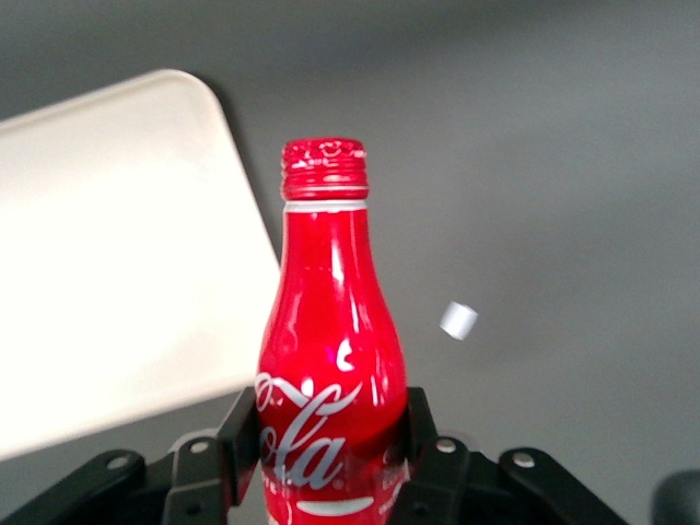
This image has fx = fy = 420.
Depth estimate for the bottle near (326, 360), please.
12.5 centimeters
Compute the depth of the small white scrap near (457, 321) in camera coordinates.
38.7 centimeters
is pixel (269, 486) further away than 8 centimeters from cam
yes
Where along the depth axis is pixel (279, 321), counting from the camera?
13.3 centimeters
Pick the farther one: pixel (308, 26) or pixel (256, 506).
pixel (256, 506)
Give me the range from the camera to pixel (7, 249).
35.0 centimeters
